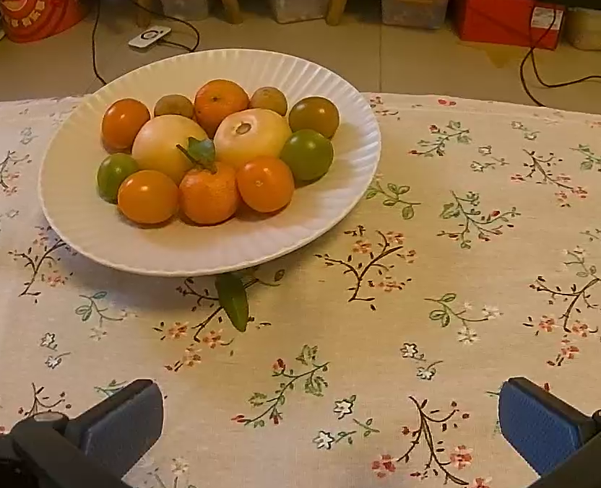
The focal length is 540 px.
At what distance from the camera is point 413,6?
107.6 cm

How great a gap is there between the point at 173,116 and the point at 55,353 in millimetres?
161

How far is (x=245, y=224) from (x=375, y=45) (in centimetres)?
89.0

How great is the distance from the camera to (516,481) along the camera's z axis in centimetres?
21.3

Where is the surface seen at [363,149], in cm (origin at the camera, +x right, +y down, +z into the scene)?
(3.7, -5.6, 31.3)

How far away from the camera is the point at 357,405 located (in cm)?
24.3

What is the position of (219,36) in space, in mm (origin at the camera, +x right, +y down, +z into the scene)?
(-182, -456, 1113)

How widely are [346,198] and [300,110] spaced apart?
0.074m

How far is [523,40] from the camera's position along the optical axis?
3.451 feet

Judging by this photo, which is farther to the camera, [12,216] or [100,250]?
[12,216]

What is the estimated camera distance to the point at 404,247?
30.4 centimetres

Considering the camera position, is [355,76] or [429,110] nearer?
[429,110]

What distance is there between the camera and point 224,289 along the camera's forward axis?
11.49 inches

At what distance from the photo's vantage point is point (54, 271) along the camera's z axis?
1.005ft

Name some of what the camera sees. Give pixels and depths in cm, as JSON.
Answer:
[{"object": "floral cloth", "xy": [589, 274], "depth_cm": 28.6}]

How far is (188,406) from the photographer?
253 millimetres

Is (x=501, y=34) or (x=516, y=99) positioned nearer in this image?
(x=516, y=99)

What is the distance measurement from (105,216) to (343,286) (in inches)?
5.60
